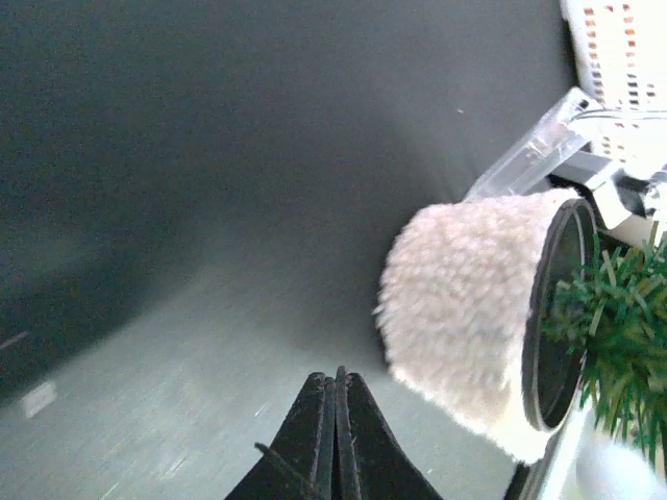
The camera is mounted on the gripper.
- Of the two, the spot at pixel (137,380) and the spot at pixel (285,47), which one is farther back?
- the spot at pixel (285,47)
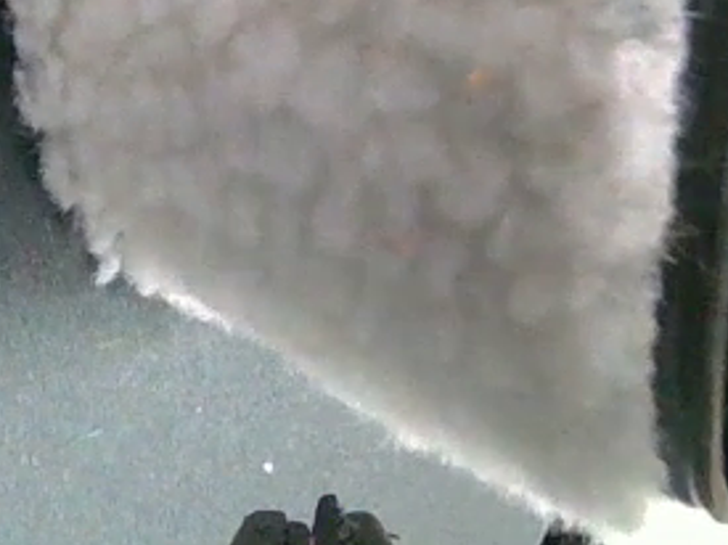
- Of the two, the spot at pixel (38,440) and the spot at pixel (369,38), which one is farther back?
- the spot at pixel (38,440)
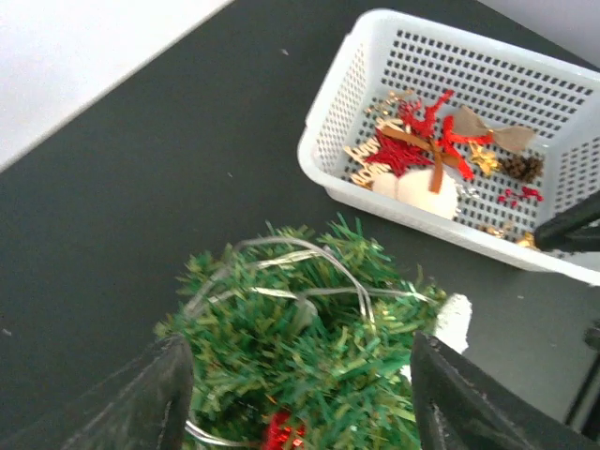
- Of the two, the spot at pixel (561,171) and the spot at pixel (457,370), which one is farther back?
- the spot at pixel (561,171)
